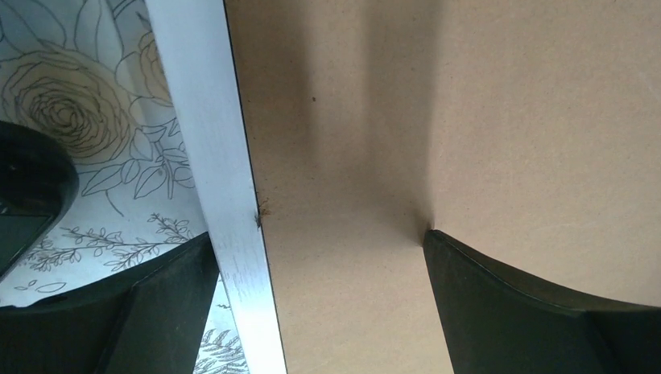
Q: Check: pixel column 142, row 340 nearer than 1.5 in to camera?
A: No.
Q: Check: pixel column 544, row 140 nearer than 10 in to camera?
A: Yes.
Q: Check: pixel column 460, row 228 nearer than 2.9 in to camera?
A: No.
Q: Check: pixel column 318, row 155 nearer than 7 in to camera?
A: Yes.
